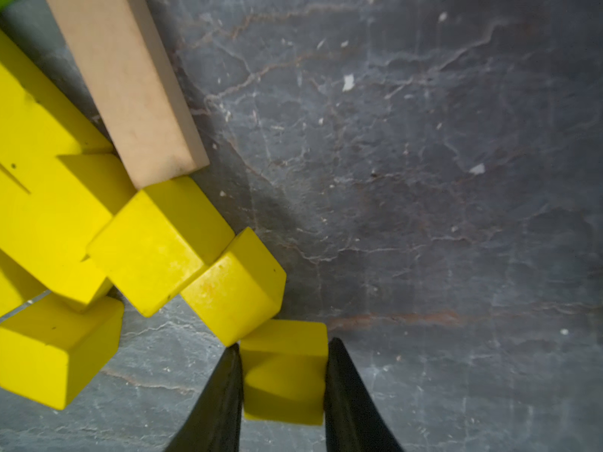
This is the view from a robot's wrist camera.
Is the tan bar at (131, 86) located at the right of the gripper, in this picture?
nope
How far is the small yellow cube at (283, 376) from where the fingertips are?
0.4 inches
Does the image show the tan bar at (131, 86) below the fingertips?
nope
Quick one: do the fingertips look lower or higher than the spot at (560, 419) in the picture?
higher
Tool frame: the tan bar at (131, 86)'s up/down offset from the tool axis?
3.4 inches up
